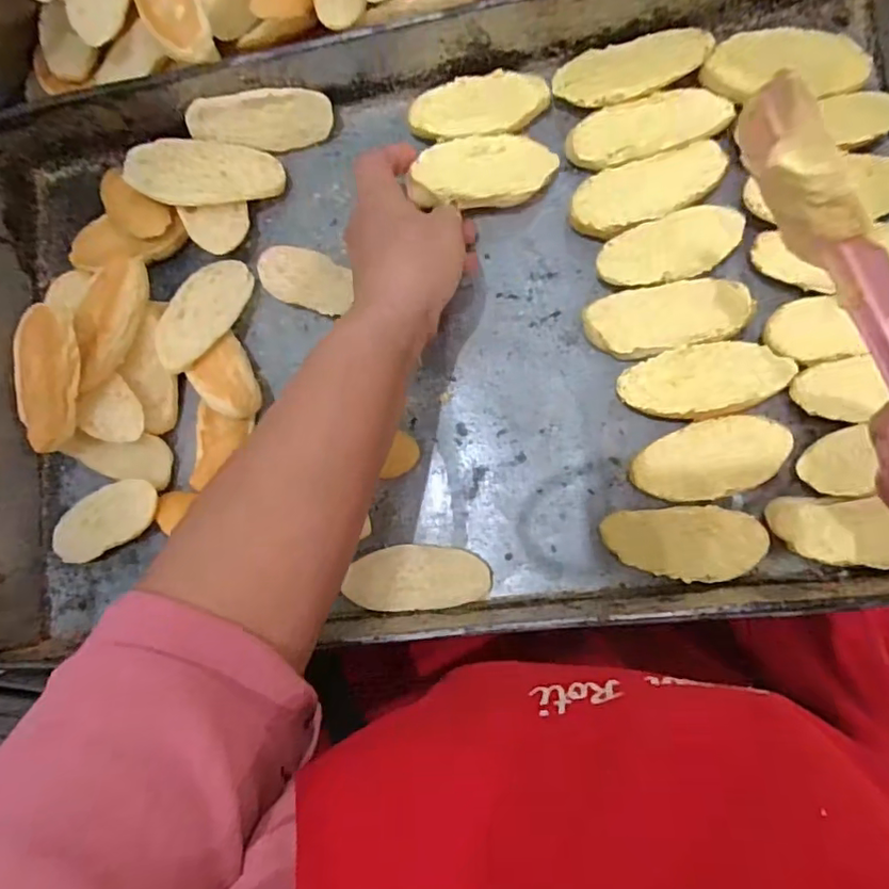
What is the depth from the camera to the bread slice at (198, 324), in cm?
41.7
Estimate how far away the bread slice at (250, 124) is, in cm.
41.8
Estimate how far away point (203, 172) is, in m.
0.410
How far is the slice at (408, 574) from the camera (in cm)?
39.0
